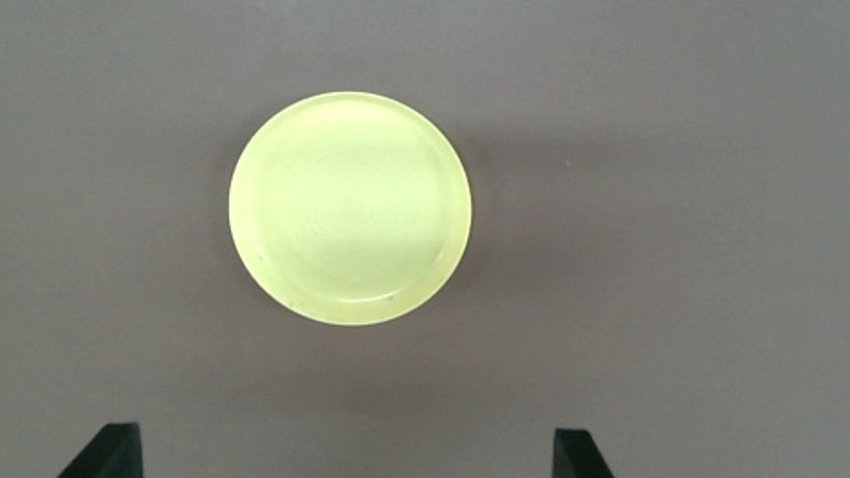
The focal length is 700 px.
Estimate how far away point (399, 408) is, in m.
0.584
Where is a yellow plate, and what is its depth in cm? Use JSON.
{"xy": [349, 186], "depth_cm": 53.8}
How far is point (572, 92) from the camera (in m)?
0.520
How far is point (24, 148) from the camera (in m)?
0.533
